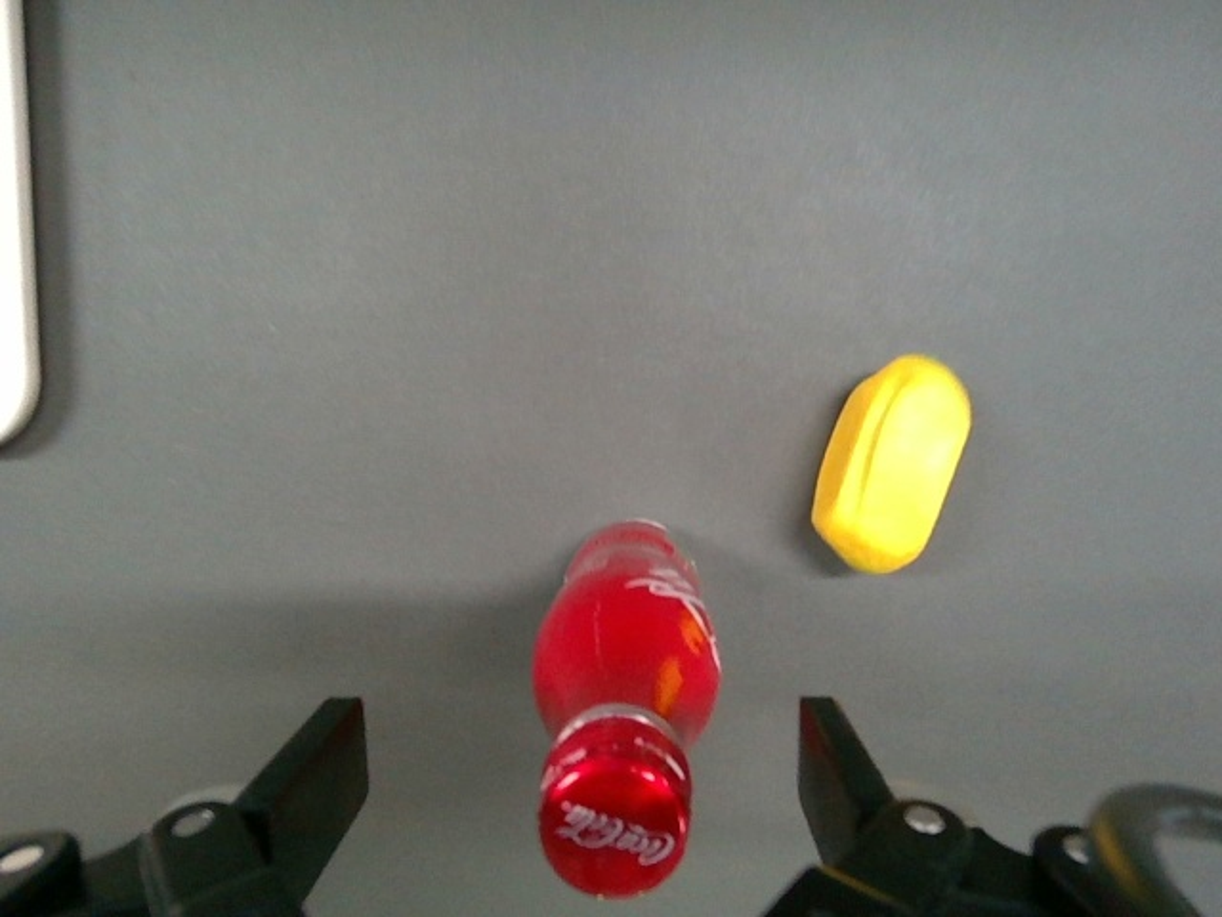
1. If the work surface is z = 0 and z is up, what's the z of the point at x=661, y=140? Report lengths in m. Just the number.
0.00
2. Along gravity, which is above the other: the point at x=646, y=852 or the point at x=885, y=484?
point at x=646, y=852
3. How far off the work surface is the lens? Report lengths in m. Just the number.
0.31
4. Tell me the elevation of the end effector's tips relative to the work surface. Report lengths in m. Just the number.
0.16
